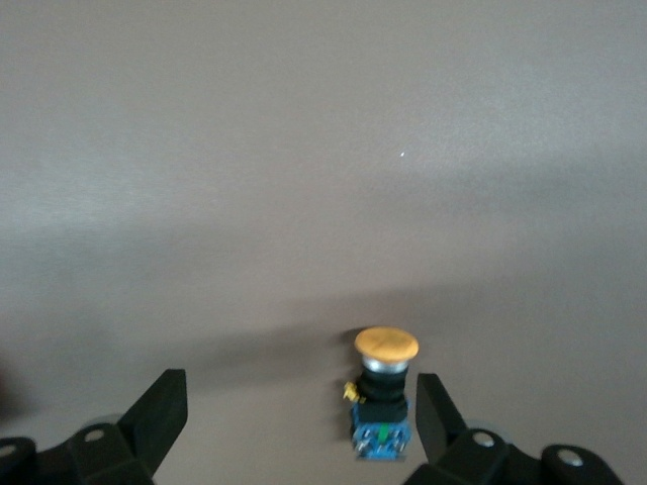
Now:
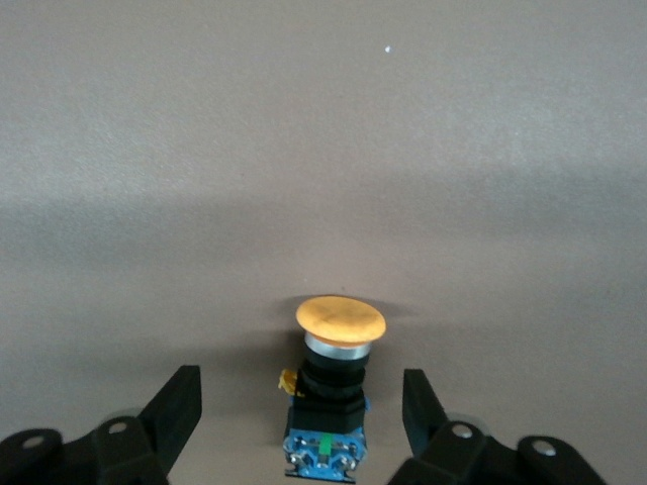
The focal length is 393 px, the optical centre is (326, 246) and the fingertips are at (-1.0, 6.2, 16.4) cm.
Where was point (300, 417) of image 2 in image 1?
[363, 415]
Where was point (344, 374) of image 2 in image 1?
[391, 383]
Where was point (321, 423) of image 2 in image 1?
[379, 418]
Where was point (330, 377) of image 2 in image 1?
[382, 386]
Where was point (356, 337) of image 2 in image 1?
[399, 357]
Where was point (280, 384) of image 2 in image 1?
[345, 393]
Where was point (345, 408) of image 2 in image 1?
[393, 407]
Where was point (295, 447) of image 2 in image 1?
[361, 437]
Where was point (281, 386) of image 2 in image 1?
[346, 395]
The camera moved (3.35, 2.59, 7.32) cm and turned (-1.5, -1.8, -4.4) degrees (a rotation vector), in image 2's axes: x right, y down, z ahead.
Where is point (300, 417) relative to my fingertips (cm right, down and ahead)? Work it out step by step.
In image 1: (363, 415)
Lens distortion: small
Corrected for the turn = (363, 415) rotated by (1.5, 1.8, 4.4) degrees = (362, 406)
Parallax in x = 362 - 300 = 62 px
Pixels from centre = 362 - 326 = 36 px
Depth = (focal length · move right - pixels from centre · move ahead) / parallax = (393 · 3.35 - 36 · 7.32) / 62 = (1316.55 - 263.52) / 62 = 1053.03 / 62 = 17.0 cm
Right of the camera = (x - centre x) · depth / focal length = (300 - 326) · 17.0 / 393 = -1.1 cm
Down from the camera = (y - centre y) · depth / focal length = (417 - 246) · 17.0 / 393 = 7.4 cm
From the fingertips = (right, down, depth) - fingertips = (-1.1, 7.4, 17.0) - (-1.0, 6.2, 16.4) = (-0.1, 1.2, 0.6) cm
If I closed now, would that point be between the fingertips? maybe
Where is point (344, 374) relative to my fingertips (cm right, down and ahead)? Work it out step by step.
In image 1: (391, 383)
Lens distortion: small
Corrected for the turn = (391, 383) rotated by (1.5, 1.8, 4.4) degrees = (393, 377)
Parallax in x = 393 - 344 = 49 px
Pixels from centre = 393 - 326 = 67 px
Depth = (focal length · move right - pixels from centre · move ahead) / parallax = (393 · 3.35 - 67 · 7.32) / 49 = (1316.55 - 490.44) / 49 = 826.11 / 49 = 16.9 cm
Right of the camera = (x - centre x) · depth / focal length = (344 - 326) · 16.9 / 393 = 0.8 cm
Down from the camera = (y - centre y) · depth / focal length = (374 - 246) · 16.9 / 393 = 5.5 cm
From the fingertips = (right, down, depth) - fingertips = (0.8, 5.5, 16.9) - (-1.0, 6.2, 16.4) = (1.8, -0.7, 0.5) cm
If I closed now, would that point be between the fingertips? maybe
